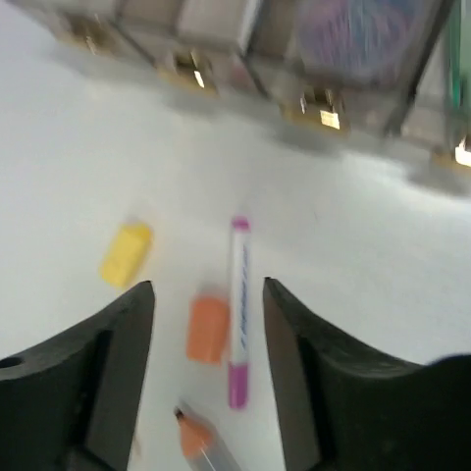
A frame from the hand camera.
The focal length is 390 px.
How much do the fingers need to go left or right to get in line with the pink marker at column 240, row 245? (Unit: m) It's 0.018 m to the right.
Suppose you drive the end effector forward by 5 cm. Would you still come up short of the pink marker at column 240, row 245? Yep
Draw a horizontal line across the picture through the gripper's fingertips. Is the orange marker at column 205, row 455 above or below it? The orange marker at column 205, row 455 appears below the gripper's fingertips in the picture.
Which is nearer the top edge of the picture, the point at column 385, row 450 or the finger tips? The finger tips are closer to the top edge than the point at column 385, row 450.
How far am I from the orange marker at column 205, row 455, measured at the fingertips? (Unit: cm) My estimate: 16.2 cm.
